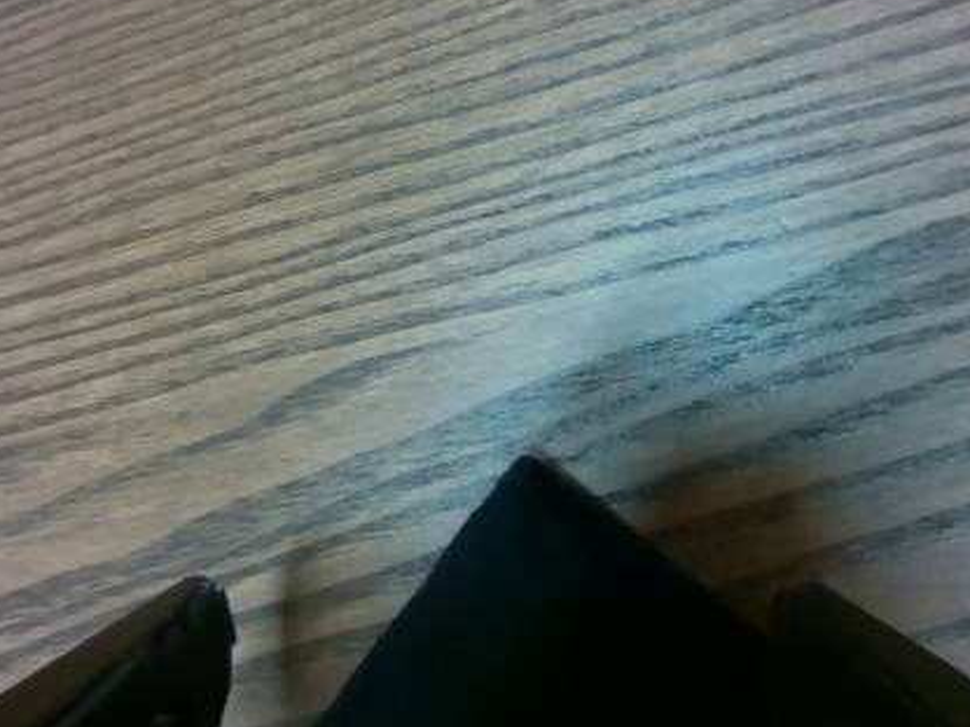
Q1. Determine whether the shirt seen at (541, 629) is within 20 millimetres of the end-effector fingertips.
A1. Yes

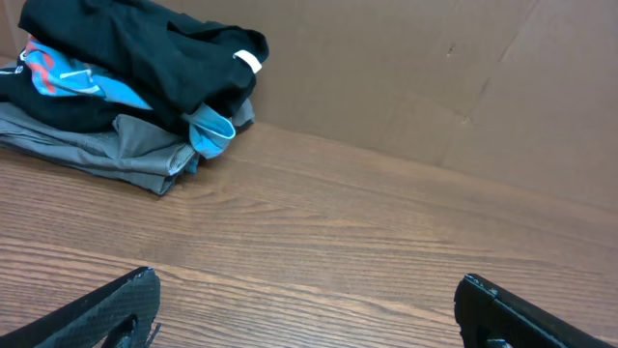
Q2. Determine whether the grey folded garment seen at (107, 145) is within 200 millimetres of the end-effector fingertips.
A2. No

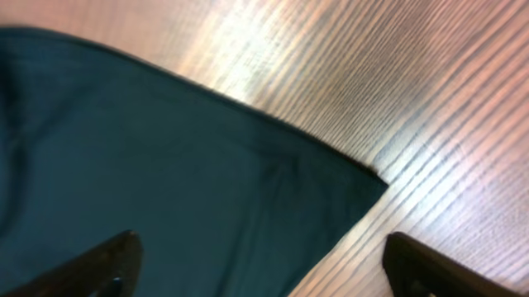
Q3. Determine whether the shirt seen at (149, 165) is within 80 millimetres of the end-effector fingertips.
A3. No

